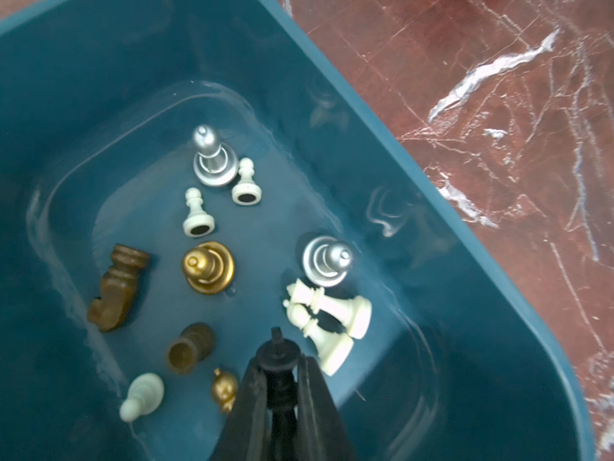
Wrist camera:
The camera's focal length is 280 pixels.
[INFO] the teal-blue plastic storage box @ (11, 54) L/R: left
